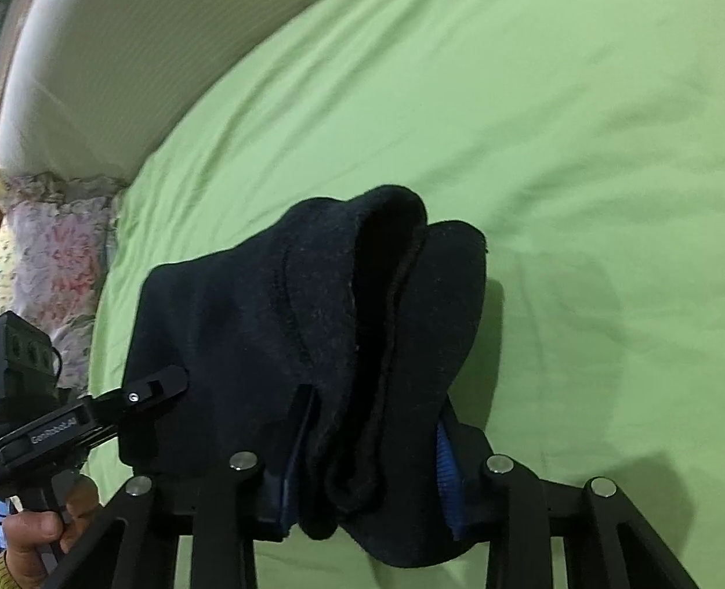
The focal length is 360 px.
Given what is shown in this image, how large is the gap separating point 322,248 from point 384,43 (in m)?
0.231

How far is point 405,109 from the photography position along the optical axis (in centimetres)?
21.5

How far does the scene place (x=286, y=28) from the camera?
306mm

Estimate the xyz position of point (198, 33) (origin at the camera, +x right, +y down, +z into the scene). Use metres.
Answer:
(-0.194, -0.308, 0.304)

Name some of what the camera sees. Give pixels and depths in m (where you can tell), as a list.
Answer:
- green sheet (634,153): 0.114 m
- pants (257,315)
- floral pillow (49,252)

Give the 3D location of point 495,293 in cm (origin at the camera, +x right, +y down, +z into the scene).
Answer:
(5.7, -0.1, 14.7)

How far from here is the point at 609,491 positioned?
0.059 meters

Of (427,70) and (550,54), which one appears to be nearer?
(550,54)

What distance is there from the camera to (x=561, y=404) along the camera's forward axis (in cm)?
11.9

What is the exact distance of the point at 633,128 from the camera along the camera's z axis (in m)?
0.115

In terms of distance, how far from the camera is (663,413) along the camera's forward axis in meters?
0.093

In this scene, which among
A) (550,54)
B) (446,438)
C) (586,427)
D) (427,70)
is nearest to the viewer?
(446,438)

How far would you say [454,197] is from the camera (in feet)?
0.565

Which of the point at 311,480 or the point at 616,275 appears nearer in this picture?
the point at 311,480

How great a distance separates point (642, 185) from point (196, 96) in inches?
19.39

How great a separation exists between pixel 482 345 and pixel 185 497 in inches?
4.90

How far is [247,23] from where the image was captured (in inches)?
12.09

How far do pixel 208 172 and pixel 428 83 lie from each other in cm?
24.9
